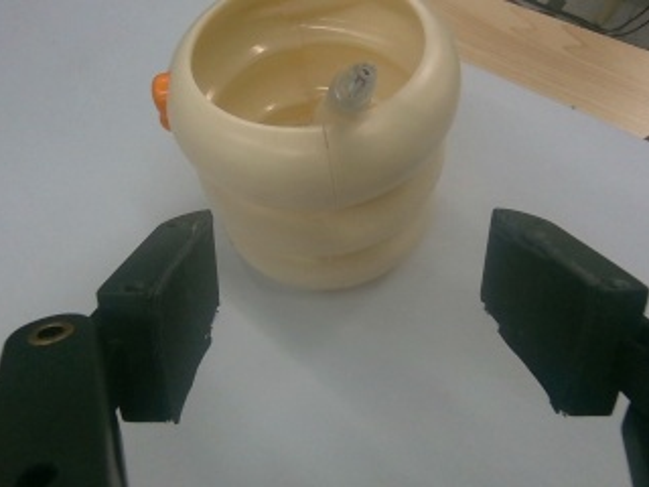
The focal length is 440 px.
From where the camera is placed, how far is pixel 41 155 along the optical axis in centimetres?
26.6

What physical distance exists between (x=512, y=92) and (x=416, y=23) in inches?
5.34

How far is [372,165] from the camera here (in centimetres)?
13.5

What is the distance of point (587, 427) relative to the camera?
0.17 m

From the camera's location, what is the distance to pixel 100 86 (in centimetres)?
29.3

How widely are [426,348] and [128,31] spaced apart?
305 millimetres

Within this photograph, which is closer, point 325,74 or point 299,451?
point 299,451

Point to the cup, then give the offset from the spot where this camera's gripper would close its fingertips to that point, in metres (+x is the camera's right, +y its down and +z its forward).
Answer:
(321, 153), offset (-0.008, -0.033, 0.017)

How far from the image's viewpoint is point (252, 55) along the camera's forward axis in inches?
7.36

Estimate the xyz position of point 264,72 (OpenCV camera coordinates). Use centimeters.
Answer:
(-2.7, -7.6, 19.6)

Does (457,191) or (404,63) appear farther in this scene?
(457,191)

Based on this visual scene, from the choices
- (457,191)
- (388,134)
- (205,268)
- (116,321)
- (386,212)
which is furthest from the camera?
(457,191)

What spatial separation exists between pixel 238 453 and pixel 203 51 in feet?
0.51

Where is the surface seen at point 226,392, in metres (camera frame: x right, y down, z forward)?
(-0.042, 0.064, 0.188)

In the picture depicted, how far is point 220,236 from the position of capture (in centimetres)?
22.6

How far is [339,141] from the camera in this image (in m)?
0.13

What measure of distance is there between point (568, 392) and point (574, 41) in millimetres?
314

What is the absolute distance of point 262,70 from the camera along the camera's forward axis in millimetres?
194
